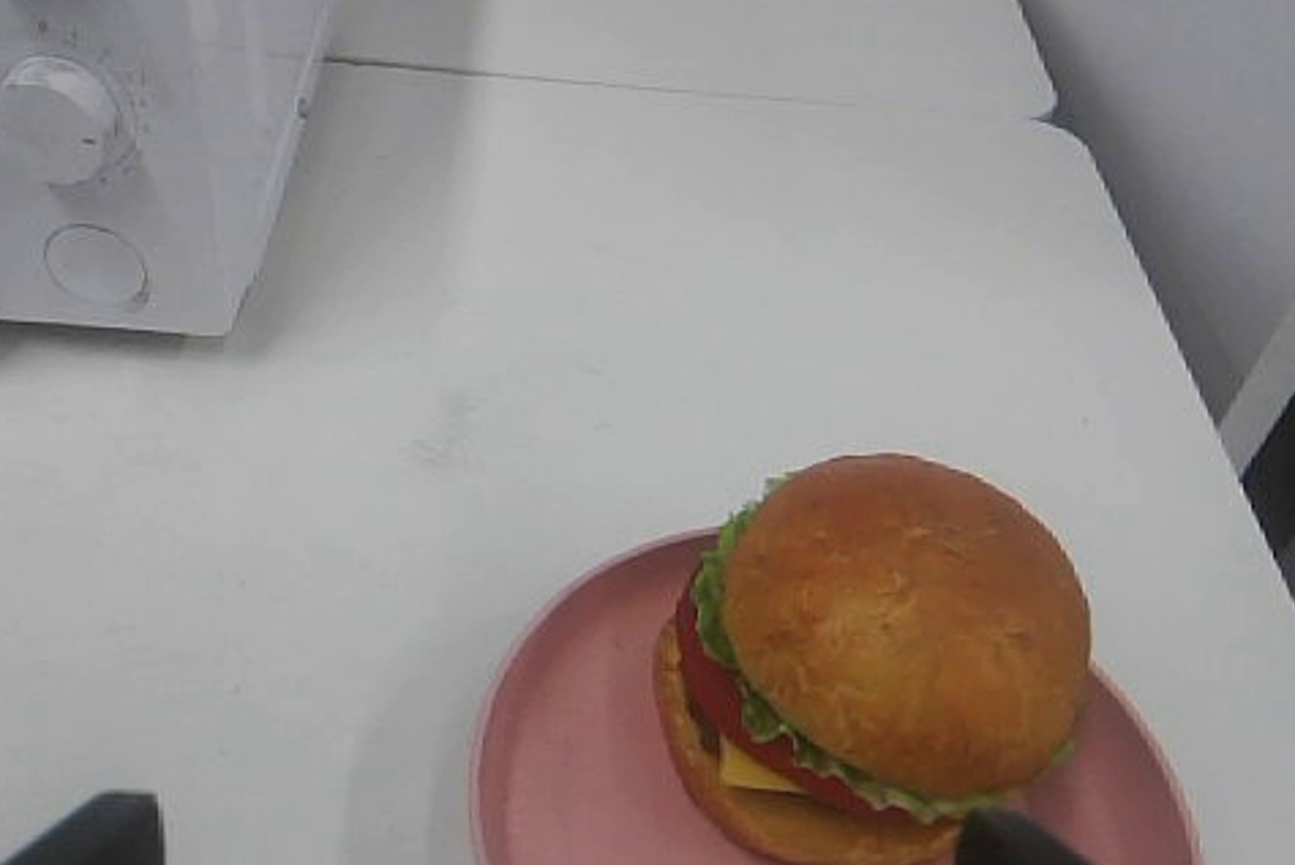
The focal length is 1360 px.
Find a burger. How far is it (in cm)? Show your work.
Pixel: (873, 648)
Endpoints: (707, 815), (1027, 514)
Apparent span = sqrt((1027 - 707)^2 + (815 - 514)^2) = 439 px
Real span ≈ 11.4 cm
Depth = focal length * real span / apparent span = 1360 * 11.4 / 439 = 35.3 cm
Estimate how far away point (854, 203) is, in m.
0.616
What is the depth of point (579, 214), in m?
0.598
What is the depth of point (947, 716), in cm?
32.4
